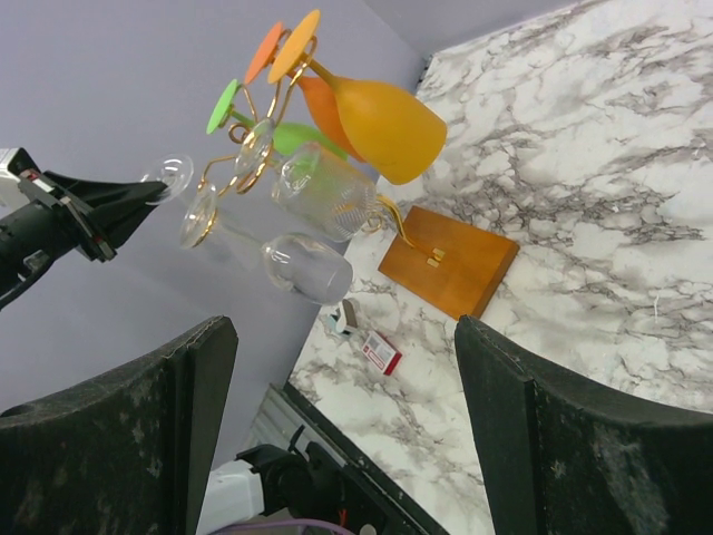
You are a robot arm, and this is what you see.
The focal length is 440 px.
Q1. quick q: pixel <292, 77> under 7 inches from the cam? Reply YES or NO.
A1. NO

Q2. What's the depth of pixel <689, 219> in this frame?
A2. About 413 millimetres

